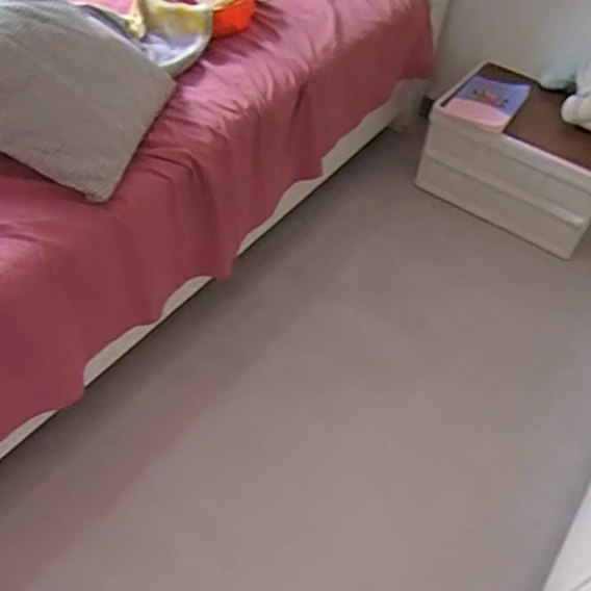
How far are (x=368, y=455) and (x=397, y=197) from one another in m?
0.76

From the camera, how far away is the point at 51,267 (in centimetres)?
101.4

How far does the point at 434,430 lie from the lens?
1346 millimetres

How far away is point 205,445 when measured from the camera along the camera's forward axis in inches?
55.81

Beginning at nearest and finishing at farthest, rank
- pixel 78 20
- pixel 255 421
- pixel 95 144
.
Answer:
pixel 95 144 → pixel 78 20 → pixel 255 421

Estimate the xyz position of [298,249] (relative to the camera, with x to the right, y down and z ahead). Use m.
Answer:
(0.007, -0.126, 1.684)

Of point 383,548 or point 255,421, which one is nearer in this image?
point 383,548

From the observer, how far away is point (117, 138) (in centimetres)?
103.3

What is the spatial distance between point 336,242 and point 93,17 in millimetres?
849

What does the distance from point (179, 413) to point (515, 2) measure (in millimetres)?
1340

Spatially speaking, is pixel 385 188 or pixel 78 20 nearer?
pixel 78 20

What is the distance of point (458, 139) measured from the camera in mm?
1617

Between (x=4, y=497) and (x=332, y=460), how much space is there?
68.3cm

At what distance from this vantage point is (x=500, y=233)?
1.75 meters

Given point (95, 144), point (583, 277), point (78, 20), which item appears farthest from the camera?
point (583, 277)

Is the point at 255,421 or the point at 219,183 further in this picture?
the point at 255,421

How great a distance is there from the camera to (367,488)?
4.372 ft

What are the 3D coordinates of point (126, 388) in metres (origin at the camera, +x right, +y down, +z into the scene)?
(-0.380, 0.209, 1.389)

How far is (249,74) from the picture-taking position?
1.24 metres

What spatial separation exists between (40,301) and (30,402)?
198 millimetres

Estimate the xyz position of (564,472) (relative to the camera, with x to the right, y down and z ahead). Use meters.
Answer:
(0.551, 0.363, 1.267)

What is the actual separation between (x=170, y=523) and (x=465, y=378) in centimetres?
72.9

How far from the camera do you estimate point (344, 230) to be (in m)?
1.74
